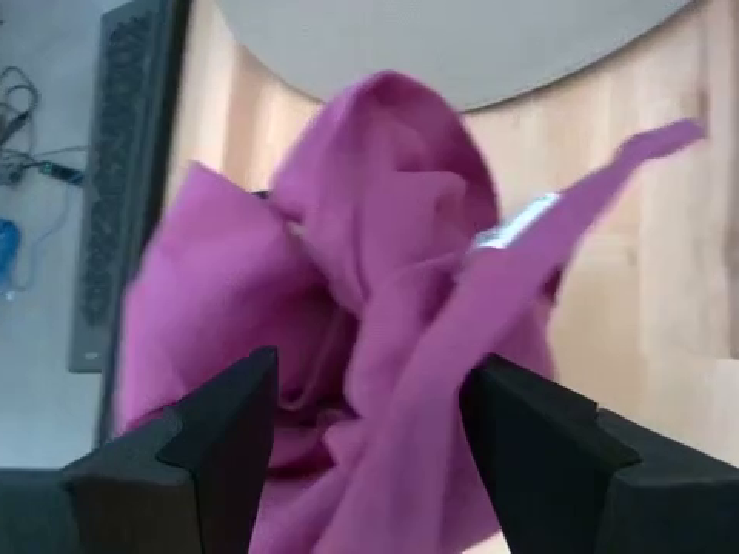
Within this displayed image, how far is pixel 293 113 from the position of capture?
1.109 ft

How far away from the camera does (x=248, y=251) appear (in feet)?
0.44

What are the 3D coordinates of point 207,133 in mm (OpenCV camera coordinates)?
(-123, -109, 368)

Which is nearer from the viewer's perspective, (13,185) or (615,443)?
(615,443)

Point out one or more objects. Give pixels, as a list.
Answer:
- cloth [354,308]

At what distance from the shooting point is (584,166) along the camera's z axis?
10.30 inches

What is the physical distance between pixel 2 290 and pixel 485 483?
2.19 m

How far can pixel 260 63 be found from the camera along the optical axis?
0.35 meters

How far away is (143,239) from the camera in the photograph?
1.190 feet

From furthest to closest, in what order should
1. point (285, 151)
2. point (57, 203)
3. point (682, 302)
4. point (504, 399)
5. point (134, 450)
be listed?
1. point (57, 203)
2. point (285, 151)
3. point (682, 302)
4. point (504, 399)
5. point (134, 450)

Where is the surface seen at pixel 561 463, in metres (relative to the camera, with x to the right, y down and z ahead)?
(0.026, 0.026, 0.071)

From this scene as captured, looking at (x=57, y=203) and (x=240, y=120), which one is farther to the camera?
(x=57, y=203)

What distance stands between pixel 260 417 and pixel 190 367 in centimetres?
6.2

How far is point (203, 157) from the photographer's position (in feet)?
1.20

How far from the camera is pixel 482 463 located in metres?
0.10

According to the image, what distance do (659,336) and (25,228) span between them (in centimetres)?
212.2

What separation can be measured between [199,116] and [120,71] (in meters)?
0.52

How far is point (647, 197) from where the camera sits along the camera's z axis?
0.816 feet
